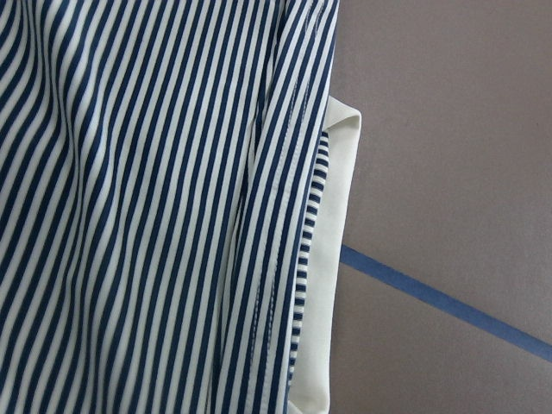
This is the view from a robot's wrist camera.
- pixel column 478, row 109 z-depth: 28.4 cm.
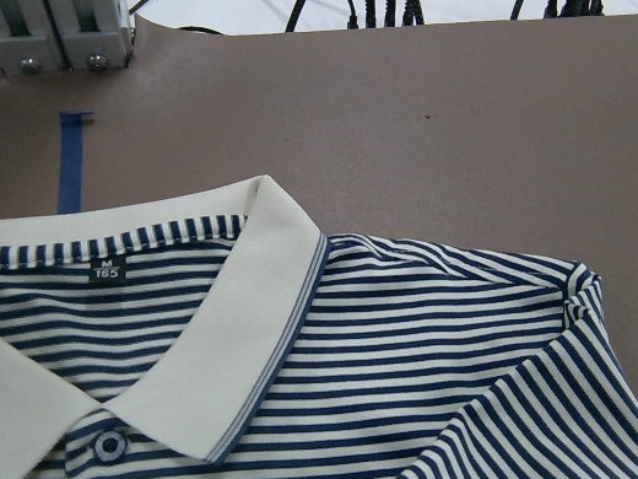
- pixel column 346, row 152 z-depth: 29.5 cm.
